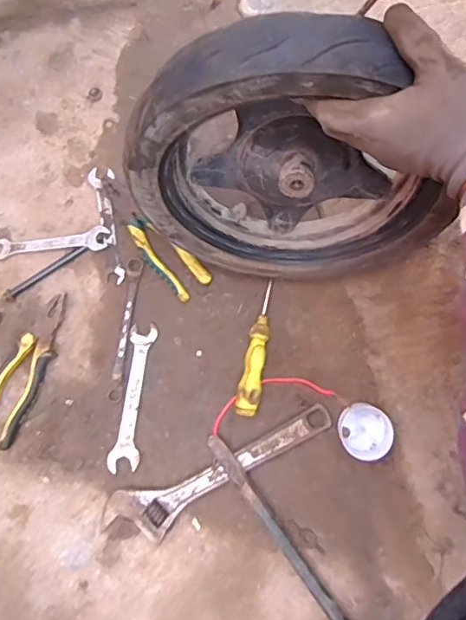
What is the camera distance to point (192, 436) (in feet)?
2.273

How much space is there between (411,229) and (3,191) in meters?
0.531

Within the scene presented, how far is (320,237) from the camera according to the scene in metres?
0.637

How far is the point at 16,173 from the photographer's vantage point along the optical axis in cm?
71.8

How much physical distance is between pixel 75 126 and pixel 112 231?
16.5 cm

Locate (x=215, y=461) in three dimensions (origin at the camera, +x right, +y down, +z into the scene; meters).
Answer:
(-0.021, 0.176, 0.672)

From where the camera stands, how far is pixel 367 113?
38.8 centimetres

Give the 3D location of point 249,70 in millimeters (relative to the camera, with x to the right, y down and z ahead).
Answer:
(12, -178, 375)

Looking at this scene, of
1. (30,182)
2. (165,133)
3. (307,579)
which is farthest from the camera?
(30,182)

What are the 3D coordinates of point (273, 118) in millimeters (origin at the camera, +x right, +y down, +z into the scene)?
(39, -189, 500)

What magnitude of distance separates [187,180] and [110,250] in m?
0.179

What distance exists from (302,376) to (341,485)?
13.2cm

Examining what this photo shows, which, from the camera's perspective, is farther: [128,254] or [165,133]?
[128,254]

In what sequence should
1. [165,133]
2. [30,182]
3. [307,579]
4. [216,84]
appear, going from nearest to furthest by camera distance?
[216,84], [165,133], [307,579], [30,182]

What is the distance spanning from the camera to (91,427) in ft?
2.258

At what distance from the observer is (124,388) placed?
68.9 cm

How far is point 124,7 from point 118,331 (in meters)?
0.474

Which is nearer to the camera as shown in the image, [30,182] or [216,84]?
[216,84]

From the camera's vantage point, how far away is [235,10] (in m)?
0.724

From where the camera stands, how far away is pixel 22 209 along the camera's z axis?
0.712 m

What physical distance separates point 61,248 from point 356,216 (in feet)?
1.245

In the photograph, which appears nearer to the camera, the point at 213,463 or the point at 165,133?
the point at 165,133

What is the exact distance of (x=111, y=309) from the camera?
0.699 m
